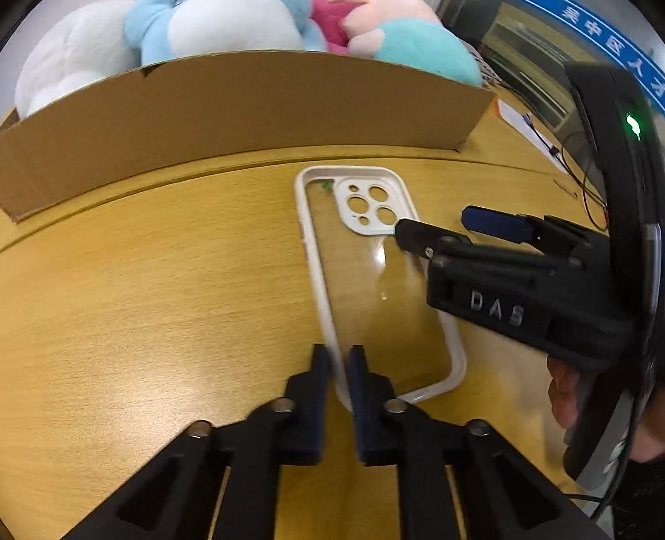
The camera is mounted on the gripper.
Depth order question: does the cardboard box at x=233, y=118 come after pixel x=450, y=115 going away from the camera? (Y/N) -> N
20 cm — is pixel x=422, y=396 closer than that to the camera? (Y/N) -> Y
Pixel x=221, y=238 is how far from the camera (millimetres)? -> 142
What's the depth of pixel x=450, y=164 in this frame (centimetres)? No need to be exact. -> 23
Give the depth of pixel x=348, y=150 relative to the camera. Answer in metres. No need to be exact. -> 0.20
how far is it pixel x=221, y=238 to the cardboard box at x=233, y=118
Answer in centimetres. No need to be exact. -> 8
